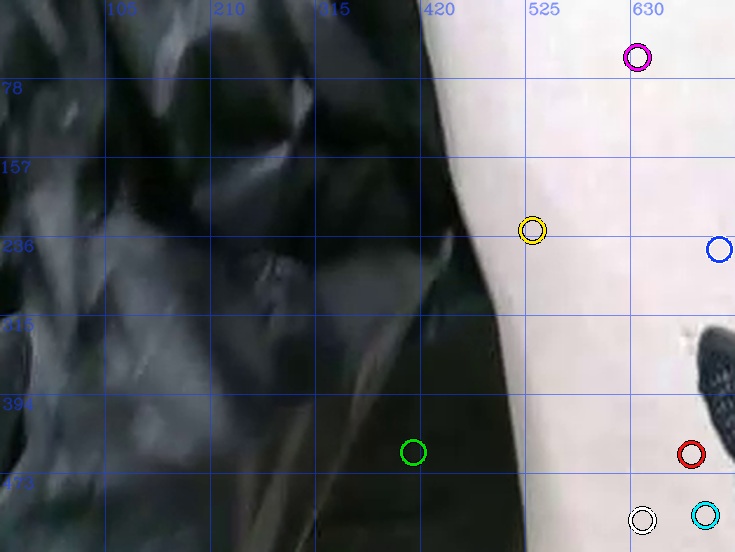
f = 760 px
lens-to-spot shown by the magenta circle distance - 32.9 centimetres
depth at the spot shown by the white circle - 39.0 centimetres
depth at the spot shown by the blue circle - 34.6 centimetres
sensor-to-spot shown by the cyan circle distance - 38.3 centimetres
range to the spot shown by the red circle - 37.5 centimetres
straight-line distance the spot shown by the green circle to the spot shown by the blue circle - 14.8 centimetres
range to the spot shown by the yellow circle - 35.8 centimetres
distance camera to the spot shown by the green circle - 35.5 centimetres
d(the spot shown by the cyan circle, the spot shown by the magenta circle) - 17.2 centimetres
